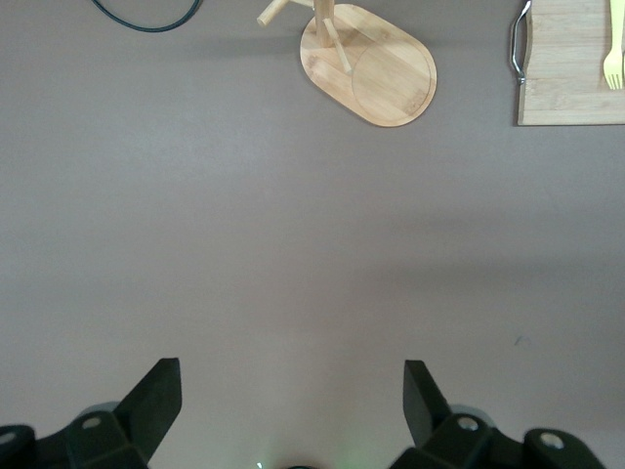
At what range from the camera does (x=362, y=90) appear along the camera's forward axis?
22.73 inches

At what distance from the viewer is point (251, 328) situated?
0.656 meters

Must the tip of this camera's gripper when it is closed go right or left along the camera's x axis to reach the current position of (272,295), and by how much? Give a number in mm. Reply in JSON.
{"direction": "left", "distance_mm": 62}

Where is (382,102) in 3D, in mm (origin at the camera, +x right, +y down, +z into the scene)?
(102, -210, 580)

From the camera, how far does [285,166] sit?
610 mm

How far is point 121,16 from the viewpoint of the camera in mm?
579

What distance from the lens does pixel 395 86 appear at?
1.886 ft

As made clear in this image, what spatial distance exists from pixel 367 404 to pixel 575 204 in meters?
0.483

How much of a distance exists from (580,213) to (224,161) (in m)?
0.583

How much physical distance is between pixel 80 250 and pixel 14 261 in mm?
121

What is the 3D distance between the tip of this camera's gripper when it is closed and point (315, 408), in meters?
0.568

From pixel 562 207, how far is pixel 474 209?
0.469ft

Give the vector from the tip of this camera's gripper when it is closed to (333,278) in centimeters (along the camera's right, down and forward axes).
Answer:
(4.0, 0.5, 47.4)

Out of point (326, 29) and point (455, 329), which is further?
point (455, 329)

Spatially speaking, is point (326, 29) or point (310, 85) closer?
point (326, 29)

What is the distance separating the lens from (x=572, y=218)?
0.609m

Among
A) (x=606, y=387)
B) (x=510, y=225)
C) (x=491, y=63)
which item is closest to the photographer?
(x=491, y=63)

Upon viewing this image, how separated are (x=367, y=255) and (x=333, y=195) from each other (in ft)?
0.373

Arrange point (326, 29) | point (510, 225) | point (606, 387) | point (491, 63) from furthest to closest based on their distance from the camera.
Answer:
1. point (606, 387)
2. point (510, 225)
3. point (491, 63)
4. point (326, 29)

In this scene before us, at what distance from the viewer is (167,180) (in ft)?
2.030

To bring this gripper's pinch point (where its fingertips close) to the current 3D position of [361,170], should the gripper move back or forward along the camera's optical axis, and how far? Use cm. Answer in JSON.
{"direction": "forward", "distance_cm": 44.3}

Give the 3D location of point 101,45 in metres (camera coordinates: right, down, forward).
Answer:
(-0.336, -0.303, 0.587)

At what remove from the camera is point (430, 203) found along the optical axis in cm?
61.3

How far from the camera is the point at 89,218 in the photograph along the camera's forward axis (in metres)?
0.632

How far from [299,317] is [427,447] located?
565mm

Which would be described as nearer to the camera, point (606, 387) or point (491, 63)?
point (491, 63)

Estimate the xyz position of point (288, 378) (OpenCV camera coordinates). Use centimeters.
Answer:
(-4.8, 24.8, 66.9)
